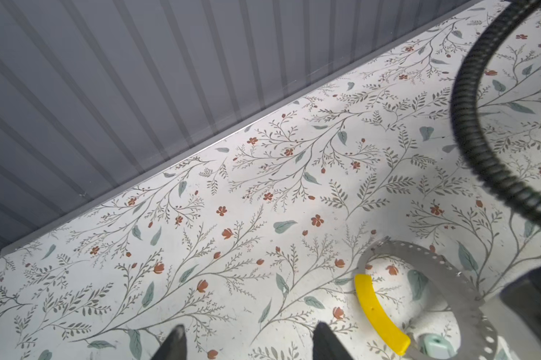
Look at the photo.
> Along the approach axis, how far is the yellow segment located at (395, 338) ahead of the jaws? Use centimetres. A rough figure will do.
approximately 8 centimetres
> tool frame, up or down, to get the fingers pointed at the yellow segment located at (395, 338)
down
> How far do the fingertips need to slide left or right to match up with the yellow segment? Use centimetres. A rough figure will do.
right 13 centimetres
